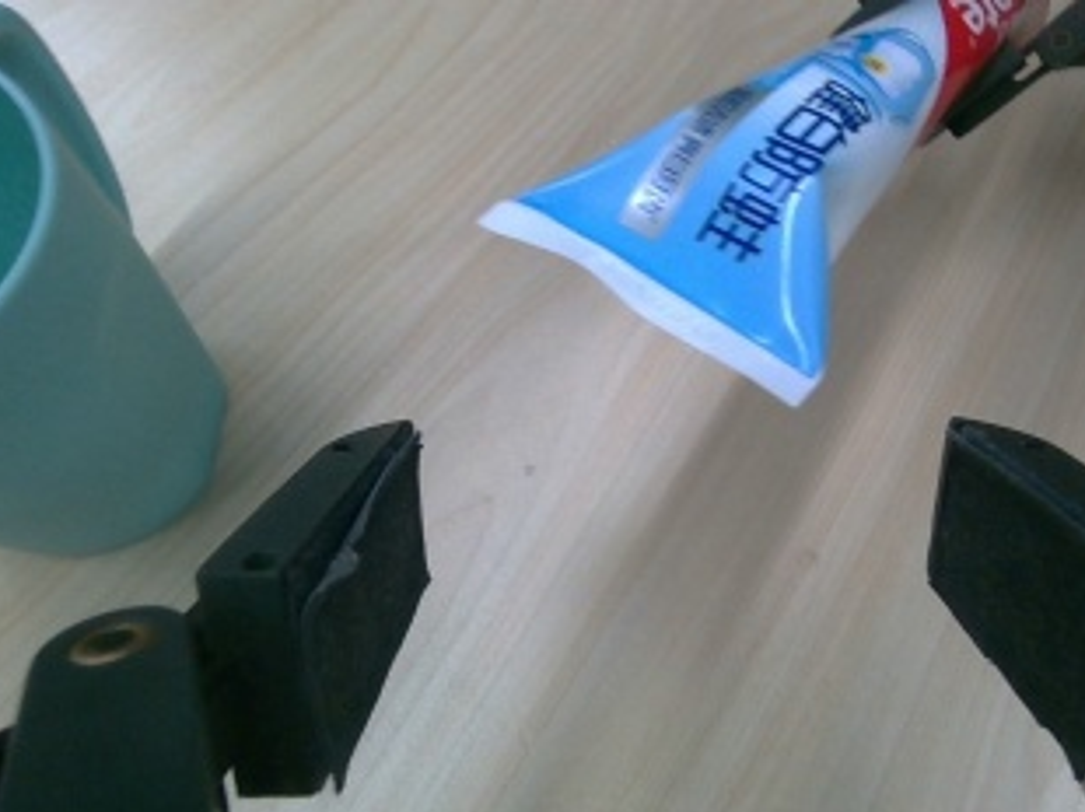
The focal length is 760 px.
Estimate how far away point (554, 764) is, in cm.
19.5
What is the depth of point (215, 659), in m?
0.067
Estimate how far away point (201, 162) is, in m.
0.261
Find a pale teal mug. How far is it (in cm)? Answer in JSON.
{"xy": [47, 390], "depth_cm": 13.5}
